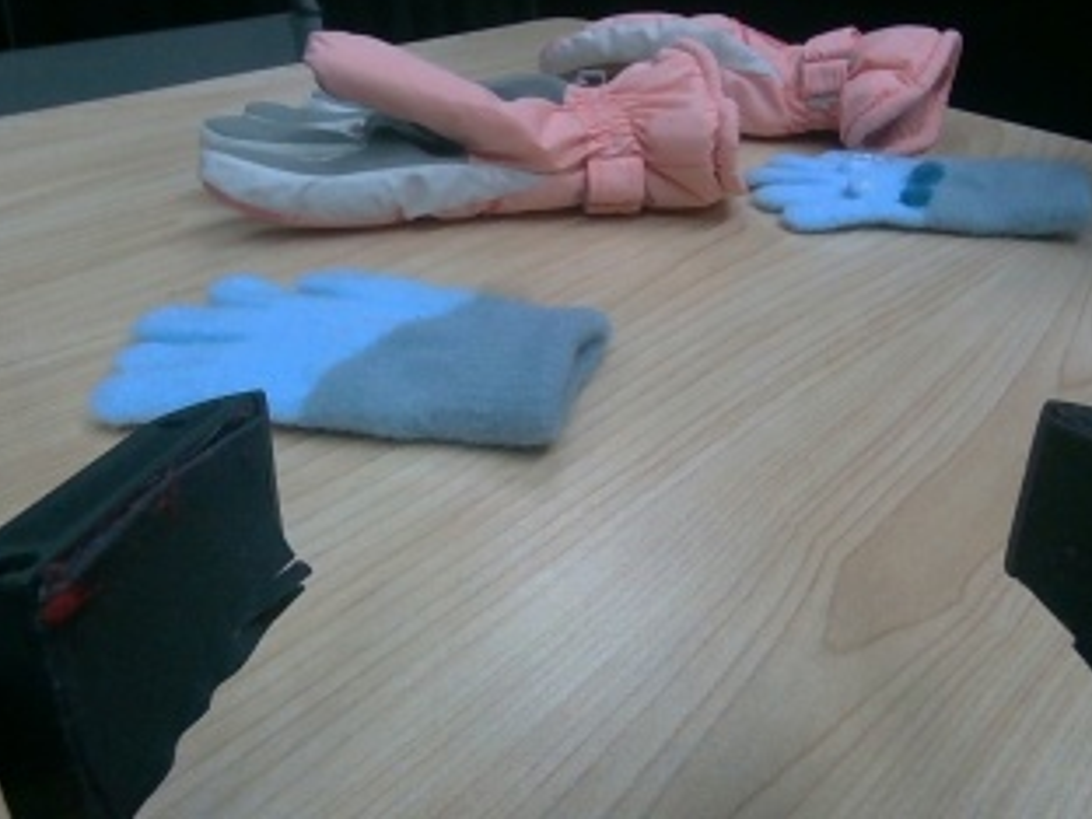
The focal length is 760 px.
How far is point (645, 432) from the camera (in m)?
0.200
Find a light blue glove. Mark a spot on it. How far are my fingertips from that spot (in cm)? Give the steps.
Where the fingertips would meet: at (638, 450), depth ≈ 11.4 cm
Light blue glove: at (379, 355), depth ≈ 20.6 cm
Ahead = object depth − fingertip depth = 20.6 − 11.4 = 9.2 cm
Right of the fingertips ≈ -6.2 cm
Down from the fingertips ≈ -2.0 cm
Straight-line distance = √(ahead² + right² + down²) = √(9.2² + (-6.2)² + (-2.0)²) = 11.3 cm
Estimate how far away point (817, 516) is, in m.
0.177
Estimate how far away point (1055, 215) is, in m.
0.292
